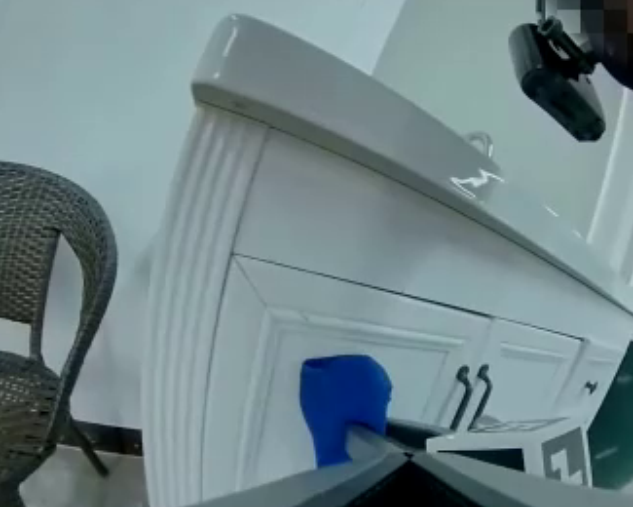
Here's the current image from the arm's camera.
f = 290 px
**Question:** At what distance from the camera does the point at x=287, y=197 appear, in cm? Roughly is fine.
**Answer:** From where the picture was taken, the point at x=287, y=197 is about 22 centimeters away.

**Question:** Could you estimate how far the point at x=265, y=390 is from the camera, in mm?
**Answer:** The range from the camera to the point at x=265, y=390 is 242 millimeters.

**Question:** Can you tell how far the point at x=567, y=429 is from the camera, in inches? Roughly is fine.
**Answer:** From the lens, the point at x=567, y=429 is about 4 inches away.

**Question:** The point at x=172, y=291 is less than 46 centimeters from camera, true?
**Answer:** yes

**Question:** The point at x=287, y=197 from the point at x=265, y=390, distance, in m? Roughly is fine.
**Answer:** The 3D distance between the point at x=287, y=197 and the point at x=265, y=390 comes to 0.16 meters.

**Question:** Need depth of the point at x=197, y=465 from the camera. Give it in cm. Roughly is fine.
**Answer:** From where the picture was taken, the point at x=197, y=465 is about 23 centimeters away.

